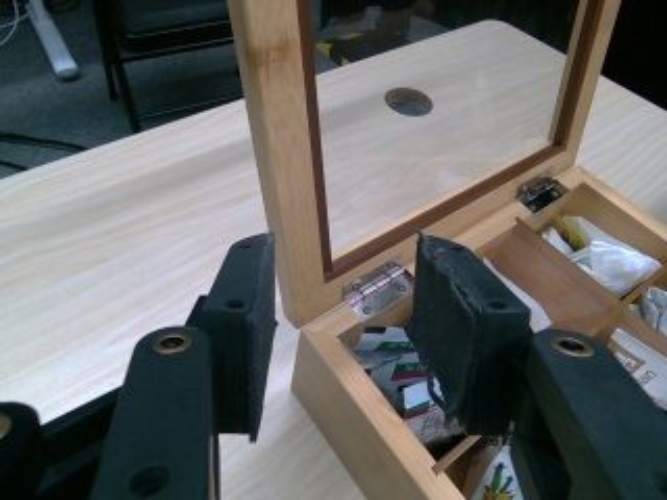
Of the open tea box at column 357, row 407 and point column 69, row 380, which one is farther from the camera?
point column 69, row 380
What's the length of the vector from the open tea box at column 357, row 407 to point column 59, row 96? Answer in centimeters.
155.3 cm
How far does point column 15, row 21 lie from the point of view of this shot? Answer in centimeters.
154.8 cm
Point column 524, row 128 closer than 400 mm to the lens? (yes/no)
yes
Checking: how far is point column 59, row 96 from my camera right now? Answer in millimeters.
1360 mm
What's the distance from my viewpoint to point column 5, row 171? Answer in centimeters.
114.7 cm
